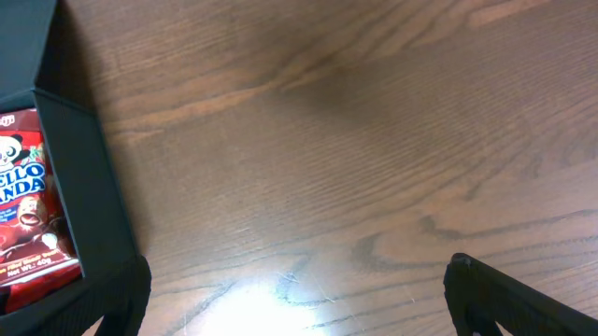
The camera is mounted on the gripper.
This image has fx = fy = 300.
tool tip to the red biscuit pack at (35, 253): 0.258 m
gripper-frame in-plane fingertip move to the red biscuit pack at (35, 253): 0.210 m to the left, 0.093 m down
